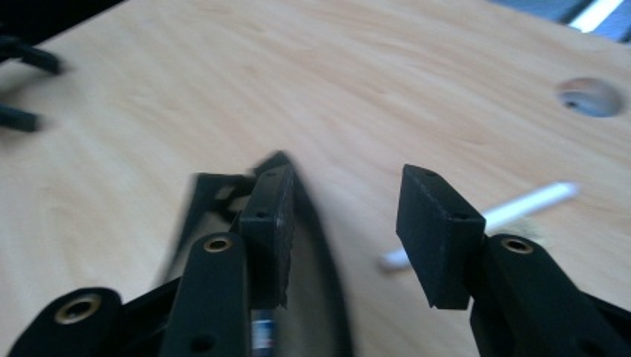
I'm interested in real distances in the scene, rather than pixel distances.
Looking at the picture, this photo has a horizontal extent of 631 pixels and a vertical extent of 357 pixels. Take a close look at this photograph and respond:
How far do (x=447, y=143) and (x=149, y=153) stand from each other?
0.865 ft

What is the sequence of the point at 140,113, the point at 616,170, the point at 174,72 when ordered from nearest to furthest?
the point at 616,170 < the point at 140,113 < the point at 174,72

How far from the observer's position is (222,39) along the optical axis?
0.387 metres

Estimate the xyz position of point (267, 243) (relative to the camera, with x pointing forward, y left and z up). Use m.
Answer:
(0.073, 0.011, -0.015)

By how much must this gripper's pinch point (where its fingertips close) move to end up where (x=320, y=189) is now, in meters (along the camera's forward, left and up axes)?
(0.143, 0.004, -0.003)

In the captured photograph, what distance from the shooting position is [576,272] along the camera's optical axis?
0.201m

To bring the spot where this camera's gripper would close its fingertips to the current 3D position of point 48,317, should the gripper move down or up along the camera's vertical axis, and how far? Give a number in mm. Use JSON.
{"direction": "down", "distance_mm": 16}

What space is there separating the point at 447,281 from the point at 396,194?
6.75 inches

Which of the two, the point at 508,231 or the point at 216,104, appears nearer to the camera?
the point at 508,231

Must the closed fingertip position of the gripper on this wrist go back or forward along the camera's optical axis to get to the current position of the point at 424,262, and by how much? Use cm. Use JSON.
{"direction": "back", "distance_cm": 2.7}

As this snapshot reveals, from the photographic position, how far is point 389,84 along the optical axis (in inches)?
12.30

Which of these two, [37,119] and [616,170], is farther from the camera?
[37,119]

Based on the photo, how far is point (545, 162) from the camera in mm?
246

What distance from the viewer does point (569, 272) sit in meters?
0.202

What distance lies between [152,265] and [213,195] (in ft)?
0.321

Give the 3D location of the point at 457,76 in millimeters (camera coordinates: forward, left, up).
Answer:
(308, -136, 97)

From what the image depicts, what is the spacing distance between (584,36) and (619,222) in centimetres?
20.8

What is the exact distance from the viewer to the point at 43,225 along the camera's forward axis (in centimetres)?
26.7

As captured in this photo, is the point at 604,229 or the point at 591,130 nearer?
the point at 604,229

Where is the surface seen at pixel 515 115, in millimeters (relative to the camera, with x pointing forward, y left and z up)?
(274, -171, 54)

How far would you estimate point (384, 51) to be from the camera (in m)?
0.340

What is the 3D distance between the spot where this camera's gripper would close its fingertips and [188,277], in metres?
0.063

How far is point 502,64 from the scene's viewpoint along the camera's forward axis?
12.17 inches

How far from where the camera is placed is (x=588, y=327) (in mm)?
49

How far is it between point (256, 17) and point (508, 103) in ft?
0.998

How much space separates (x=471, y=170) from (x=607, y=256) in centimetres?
9.7

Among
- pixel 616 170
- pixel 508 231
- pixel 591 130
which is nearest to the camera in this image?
pixel 508 231
